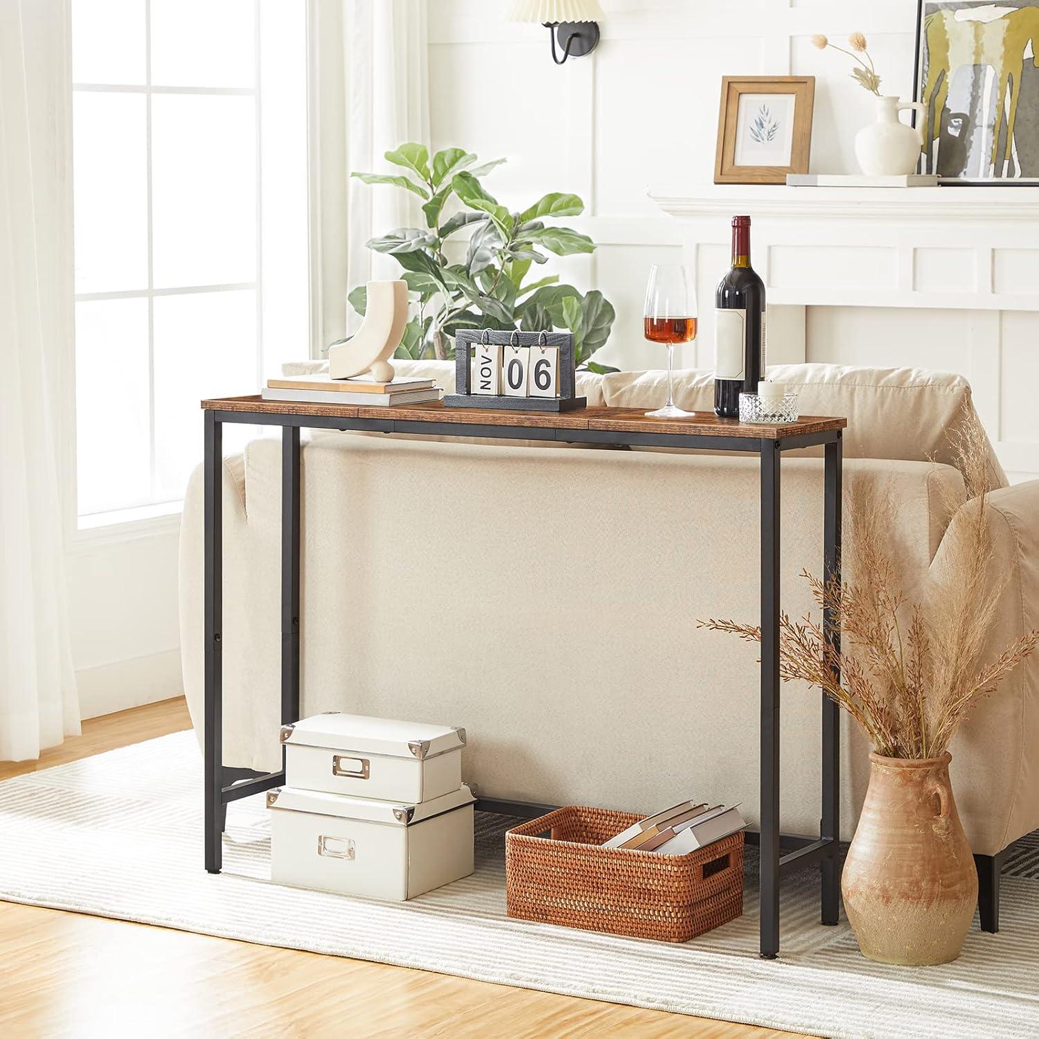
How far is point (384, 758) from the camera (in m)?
5.37
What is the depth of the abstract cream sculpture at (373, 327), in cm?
541.7
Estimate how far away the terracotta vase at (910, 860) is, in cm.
473.4
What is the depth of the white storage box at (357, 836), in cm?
540.4
